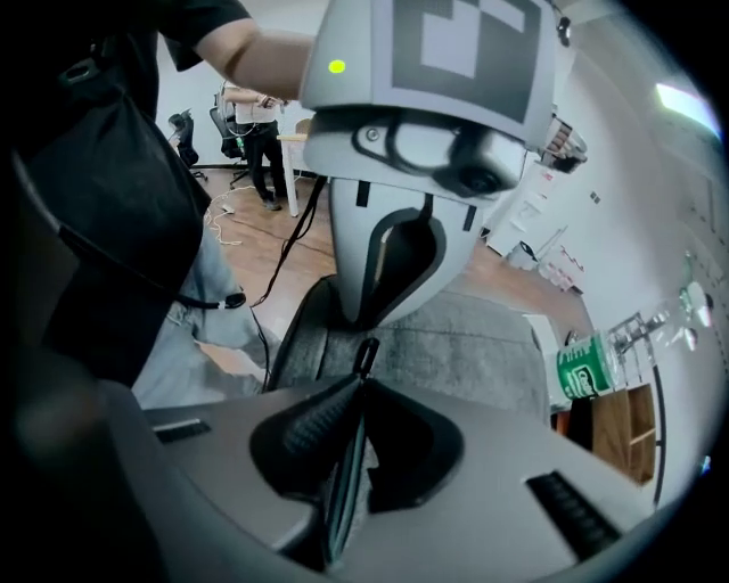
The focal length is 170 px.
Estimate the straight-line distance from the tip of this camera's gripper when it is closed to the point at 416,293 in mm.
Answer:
72

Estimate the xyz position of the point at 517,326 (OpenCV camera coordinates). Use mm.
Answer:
(173, 41, 155)

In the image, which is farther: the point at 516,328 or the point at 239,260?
the point at 239,260

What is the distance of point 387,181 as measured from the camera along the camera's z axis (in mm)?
94

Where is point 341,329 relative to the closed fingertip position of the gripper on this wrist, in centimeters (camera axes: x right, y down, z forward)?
(-1.3, -1.9, 3.9)

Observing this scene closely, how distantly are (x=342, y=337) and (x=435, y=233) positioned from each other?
109mm

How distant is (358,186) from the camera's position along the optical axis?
9.6 cm

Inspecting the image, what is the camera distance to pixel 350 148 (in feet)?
0.267

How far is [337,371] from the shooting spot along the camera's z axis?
0.125 m

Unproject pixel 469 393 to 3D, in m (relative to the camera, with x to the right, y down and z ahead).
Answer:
(0.082, 0.080, 0.110)

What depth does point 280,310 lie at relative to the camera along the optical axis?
1089 mm

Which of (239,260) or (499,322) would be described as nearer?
(499,322)

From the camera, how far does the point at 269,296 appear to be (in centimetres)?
112.8

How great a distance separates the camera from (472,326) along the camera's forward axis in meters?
0.148

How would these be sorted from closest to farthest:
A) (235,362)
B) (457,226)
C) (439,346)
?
(457,226)
(439,346)
(235,362)

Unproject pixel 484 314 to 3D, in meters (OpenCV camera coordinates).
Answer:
(0.127, 0.026, 0.160)

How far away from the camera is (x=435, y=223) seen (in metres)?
0.108

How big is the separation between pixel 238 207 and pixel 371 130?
2.318 m

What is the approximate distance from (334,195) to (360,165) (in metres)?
0.024

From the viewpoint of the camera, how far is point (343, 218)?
103 millimetres

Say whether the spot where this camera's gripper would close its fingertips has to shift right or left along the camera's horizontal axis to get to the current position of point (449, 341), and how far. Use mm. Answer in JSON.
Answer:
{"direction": "right", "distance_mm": 81}

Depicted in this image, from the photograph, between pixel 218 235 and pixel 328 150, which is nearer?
pixel 328 150

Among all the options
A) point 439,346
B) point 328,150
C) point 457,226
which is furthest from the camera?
point 439,346

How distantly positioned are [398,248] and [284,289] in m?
1.200

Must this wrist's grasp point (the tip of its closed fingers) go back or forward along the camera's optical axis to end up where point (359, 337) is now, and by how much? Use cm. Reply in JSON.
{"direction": "forward", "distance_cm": 3.5}

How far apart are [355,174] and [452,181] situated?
59 mm

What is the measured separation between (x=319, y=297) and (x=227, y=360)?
1.075 meters
